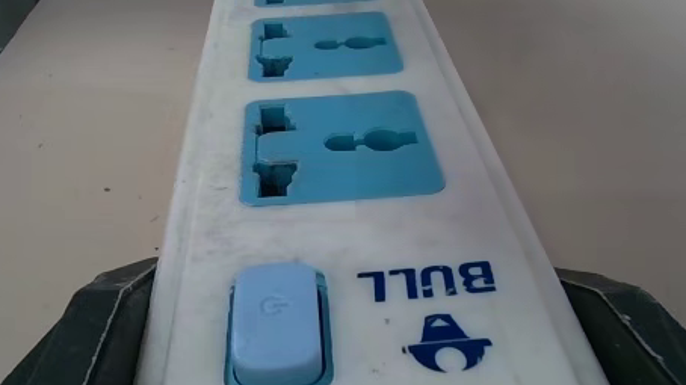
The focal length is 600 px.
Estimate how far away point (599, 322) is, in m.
0.074
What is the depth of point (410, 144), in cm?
10.6
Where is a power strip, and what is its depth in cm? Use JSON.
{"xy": [369, 363], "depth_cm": 6.9}
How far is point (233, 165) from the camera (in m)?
0.100
